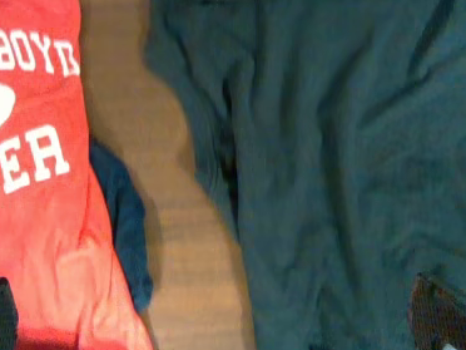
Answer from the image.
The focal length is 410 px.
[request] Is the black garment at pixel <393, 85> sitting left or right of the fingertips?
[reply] right
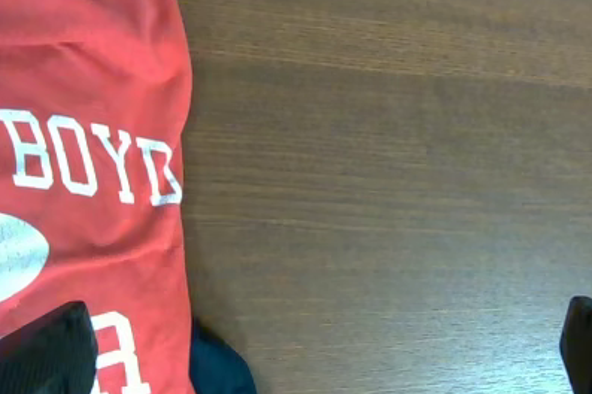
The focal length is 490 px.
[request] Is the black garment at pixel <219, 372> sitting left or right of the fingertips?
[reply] left
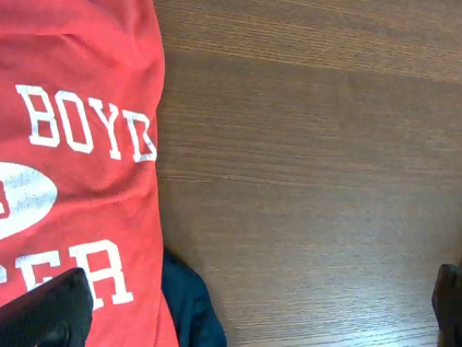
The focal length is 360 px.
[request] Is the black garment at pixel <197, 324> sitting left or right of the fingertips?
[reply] left
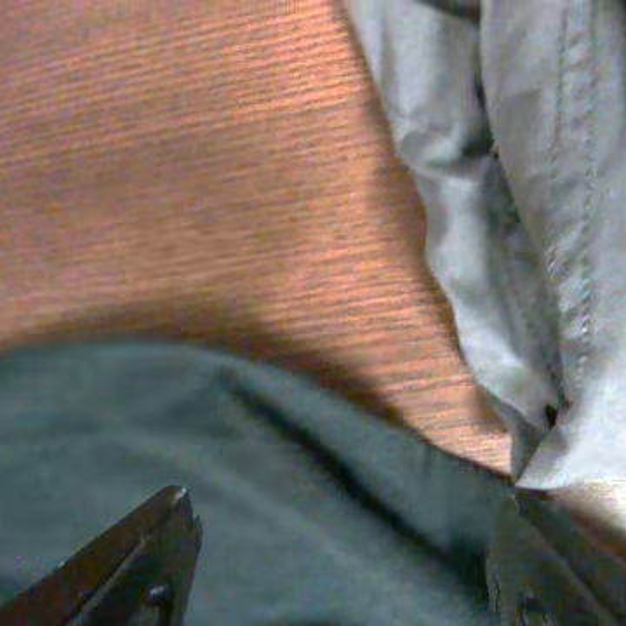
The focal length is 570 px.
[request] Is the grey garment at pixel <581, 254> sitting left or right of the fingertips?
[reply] right
